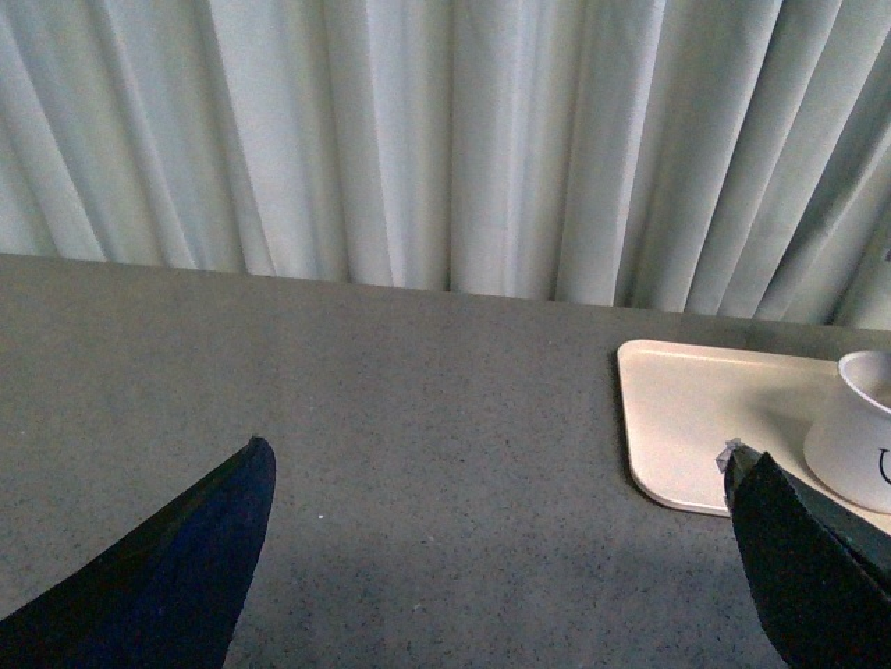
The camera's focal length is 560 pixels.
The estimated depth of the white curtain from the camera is 0.577 meters.
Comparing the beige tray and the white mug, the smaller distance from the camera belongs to the white mug.
